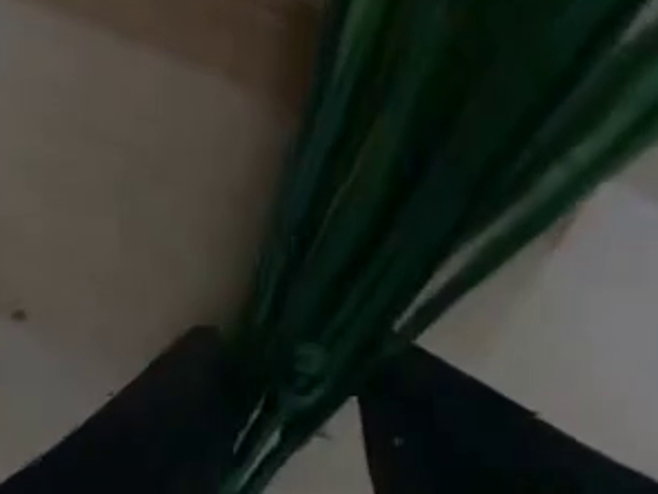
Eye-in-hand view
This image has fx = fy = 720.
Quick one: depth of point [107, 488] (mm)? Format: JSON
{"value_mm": 58}
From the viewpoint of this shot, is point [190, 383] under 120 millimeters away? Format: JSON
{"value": true}
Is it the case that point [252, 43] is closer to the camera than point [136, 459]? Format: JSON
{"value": false}
